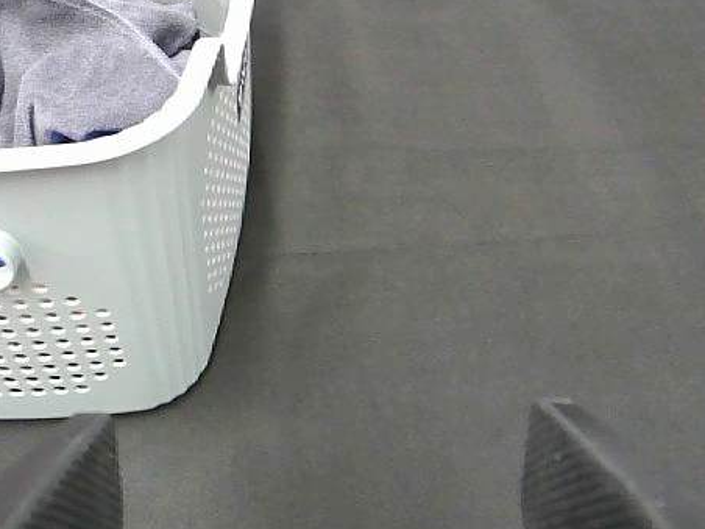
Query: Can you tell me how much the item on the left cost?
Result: I can't tell its price from the photo.
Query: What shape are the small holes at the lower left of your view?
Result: Rounded ovals
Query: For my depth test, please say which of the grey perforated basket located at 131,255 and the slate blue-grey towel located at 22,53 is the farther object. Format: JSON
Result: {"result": "slate blue-grey towel"}
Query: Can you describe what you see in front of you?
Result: A pale plastic basket with grey fabric inside stands at the left on a dark grey surface, with the tips of my gripper showing at the bottom.
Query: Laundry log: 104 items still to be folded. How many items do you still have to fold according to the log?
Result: The log says 104 items are still to be folded.
